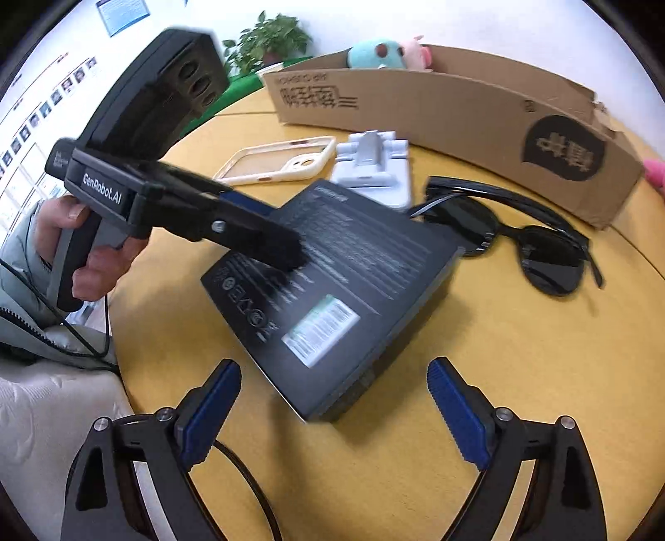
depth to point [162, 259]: 8.9in
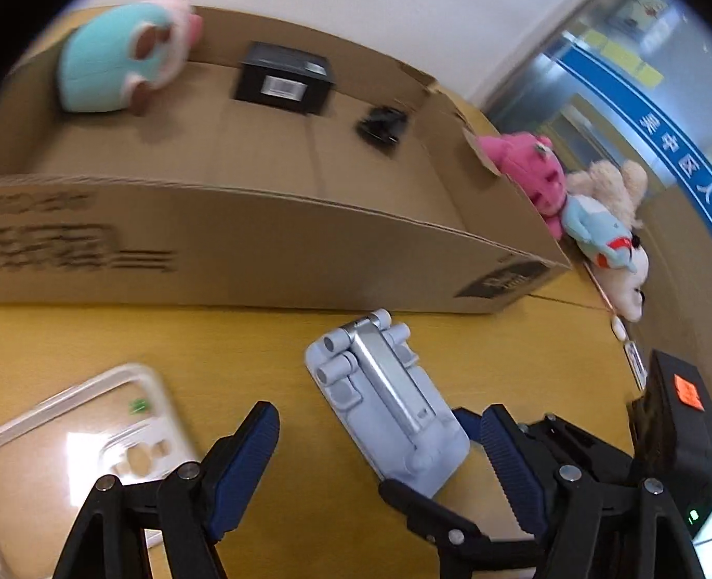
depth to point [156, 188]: 3.3in
